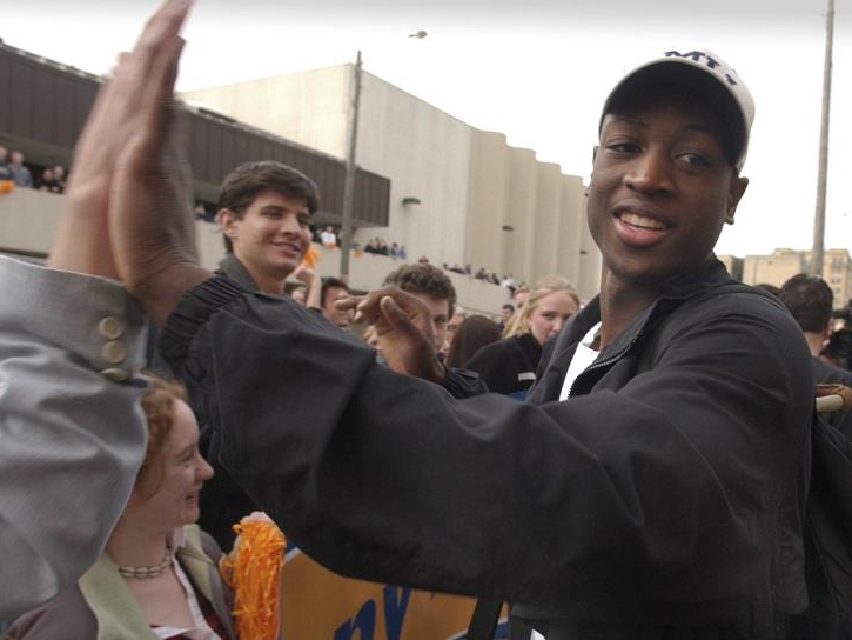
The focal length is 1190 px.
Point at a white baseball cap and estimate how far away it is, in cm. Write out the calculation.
Pixel: (712, 81)
Edges: (644, 62), (755, 112)
Apparent size = sqrt((755 - 644)**2 + (112 - 62)**2) = 122 px
Real size ~ 16.1 cm
Depth = focal length * real size / apparent size = 1190 * 16.1 / 122 = 157.0 cm
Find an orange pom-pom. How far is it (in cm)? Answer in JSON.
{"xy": [255, 592], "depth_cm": 204.3}
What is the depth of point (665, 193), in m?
1.624
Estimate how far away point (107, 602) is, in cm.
184.0
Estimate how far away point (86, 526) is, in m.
1.371
